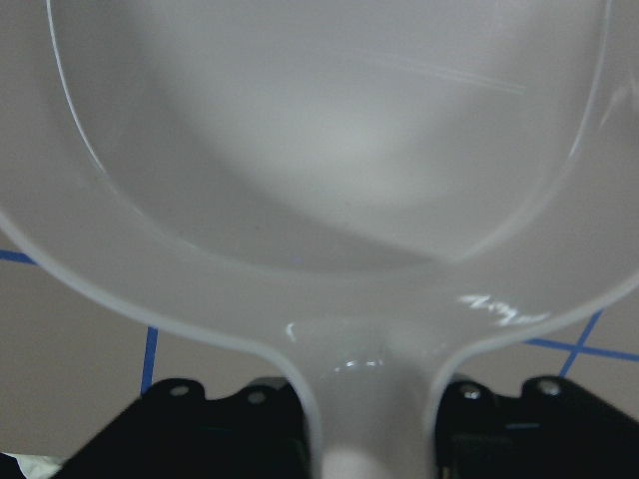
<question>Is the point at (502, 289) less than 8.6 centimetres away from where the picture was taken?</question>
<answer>no</answer>
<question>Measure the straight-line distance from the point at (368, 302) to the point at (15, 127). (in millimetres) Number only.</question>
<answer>130</answer>
